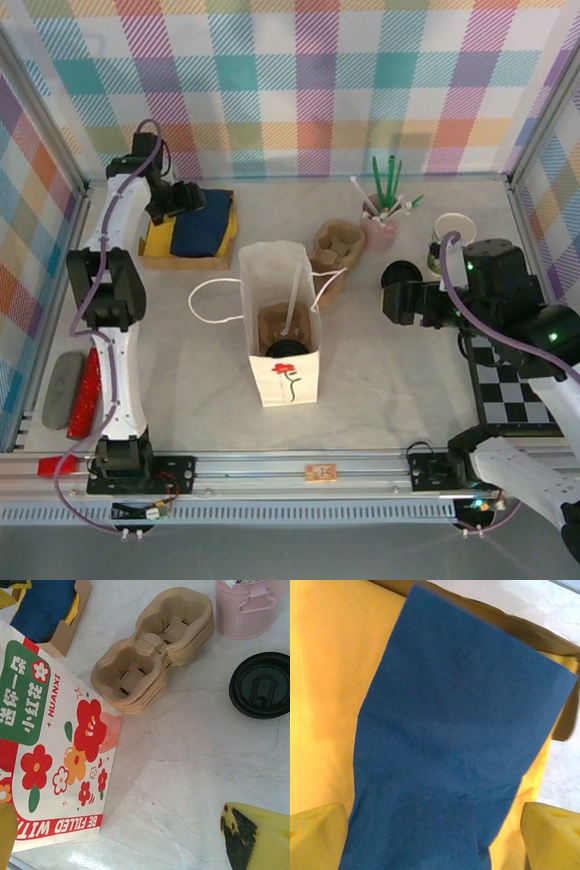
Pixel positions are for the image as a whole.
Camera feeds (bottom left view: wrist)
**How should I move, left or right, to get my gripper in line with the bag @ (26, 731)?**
Left.

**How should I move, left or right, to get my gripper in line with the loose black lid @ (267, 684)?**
Right.

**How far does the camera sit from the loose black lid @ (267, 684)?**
0.333 metres.

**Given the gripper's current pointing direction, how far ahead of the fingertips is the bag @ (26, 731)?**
0.137 metres.

